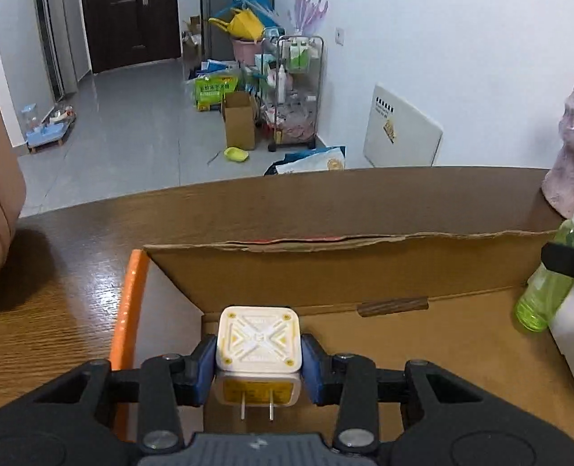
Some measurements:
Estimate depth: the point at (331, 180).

0.351m

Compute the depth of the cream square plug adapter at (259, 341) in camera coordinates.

0.136m

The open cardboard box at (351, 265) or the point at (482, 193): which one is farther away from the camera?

The point at (482, 193)

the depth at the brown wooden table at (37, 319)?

0.197m

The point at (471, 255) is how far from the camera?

0.212m

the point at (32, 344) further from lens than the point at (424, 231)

Nope

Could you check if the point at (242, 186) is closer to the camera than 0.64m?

Yep

